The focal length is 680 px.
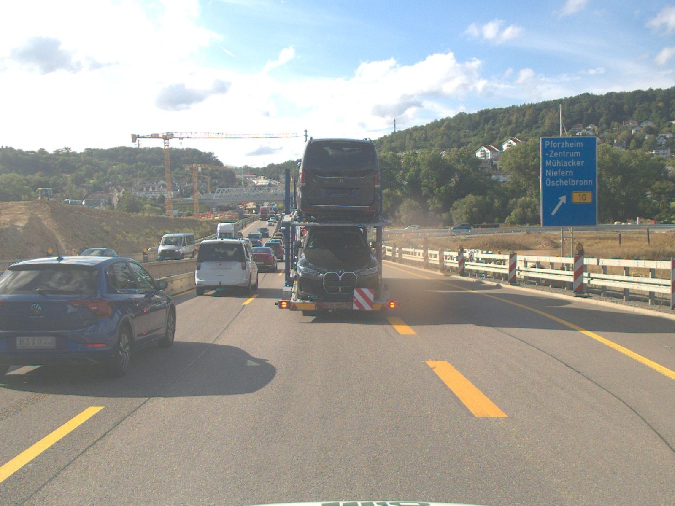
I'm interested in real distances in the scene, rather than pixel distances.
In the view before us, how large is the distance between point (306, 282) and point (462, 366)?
5930 millimetres

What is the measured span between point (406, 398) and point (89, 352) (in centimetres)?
356

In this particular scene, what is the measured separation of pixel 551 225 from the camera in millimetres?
23746

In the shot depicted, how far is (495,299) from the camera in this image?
65.6ft

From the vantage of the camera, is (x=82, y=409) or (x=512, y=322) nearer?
(x=82, y=409)

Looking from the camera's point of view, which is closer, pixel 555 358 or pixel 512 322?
pixel 555 358

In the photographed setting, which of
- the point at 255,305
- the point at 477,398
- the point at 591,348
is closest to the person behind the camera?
the point at 477,398

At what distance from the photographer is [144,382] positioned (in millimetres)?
8122

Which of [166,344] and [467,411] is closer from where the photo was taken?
[467,411]

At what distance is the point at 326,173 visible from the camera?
14692 mm

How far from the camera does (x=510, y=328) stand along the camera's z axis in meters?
12.9

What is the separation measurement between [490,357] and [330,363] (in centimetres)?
228

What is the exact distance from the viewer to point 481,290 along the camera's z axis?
78.3ft

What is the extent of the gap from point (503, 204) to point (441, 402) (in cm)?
1792

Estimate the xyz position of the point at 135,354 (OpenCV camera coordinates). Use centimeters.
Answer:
(-280, 135, 947)

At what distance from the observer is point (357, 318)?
591 inches

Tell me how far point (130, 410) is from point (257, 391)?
1451 millimetres

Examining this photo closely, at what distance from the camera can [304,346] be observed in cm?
1090

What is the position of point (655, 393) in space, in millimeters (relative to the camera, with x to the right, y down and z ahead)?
(3394, 1430, 7254)

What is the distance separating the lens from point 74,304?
7.57 metres

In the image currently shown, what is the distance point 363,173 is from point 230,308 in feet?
18.7

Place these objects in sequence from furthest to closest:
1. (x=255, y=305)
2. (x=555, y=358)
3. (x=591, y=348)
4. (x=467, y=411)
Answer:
1. (x=255, y=305)
2. (x=591, y=348)
3. (x=555, y=358)
4. (x=467, y=411)

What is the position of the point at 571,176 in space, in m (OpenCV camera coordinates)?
(8.15, -2.53, 23.74)
